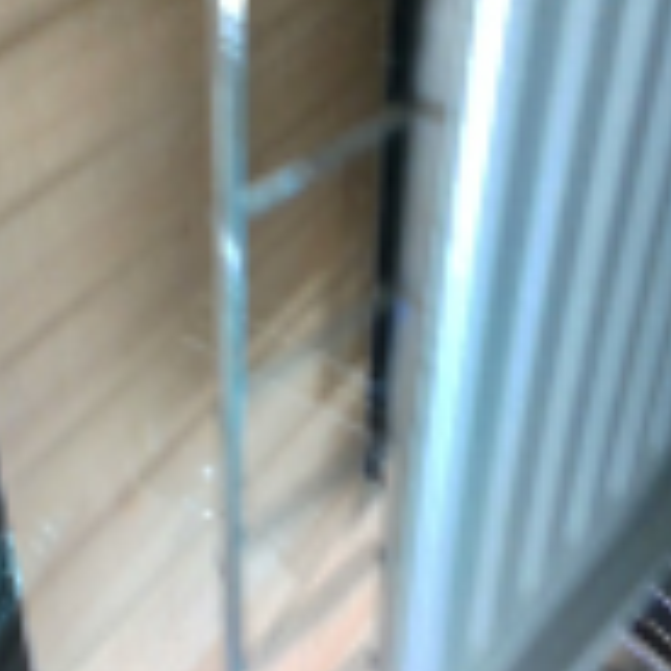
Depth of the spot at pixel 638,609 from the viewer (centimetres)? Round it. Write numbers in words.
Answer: Twenty-seven centimetres.
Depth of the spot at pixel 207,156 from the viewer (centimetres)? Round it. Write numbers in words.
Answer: Twenty-two centimetres.
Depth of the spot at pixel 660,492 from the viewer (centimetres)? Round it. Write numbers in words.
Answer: Twenty-eight centimetres.
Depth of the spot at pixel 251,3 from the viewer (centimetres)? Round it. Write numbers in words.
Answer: Twenty-one centimetres.
